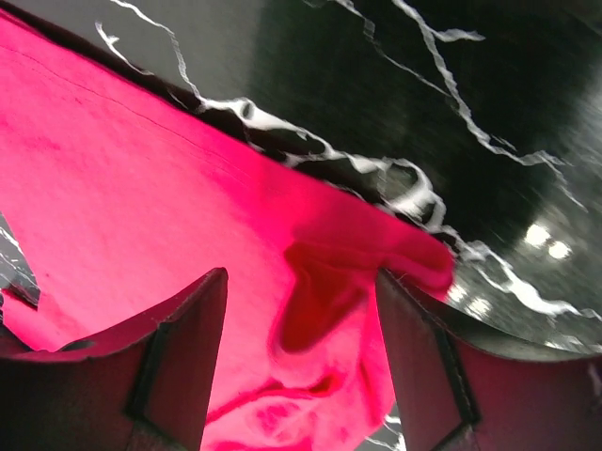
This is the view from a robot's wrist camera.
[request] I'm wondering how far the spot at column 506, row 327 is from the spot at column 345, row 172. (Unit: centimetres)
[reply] 8.8 centimetres
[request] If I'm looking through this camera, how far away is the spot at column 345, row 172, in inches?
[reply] 5.3 inches
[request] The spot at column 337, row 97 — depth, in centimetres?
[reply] 11.8 centimetres
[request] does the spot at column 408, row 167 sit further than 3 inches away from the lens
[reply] Yes
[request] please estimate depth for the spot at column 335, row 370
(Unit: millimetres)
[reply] 191 millimetres
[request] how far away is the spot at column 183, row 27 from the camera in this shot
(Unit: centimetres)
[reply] 12.8 centimetres
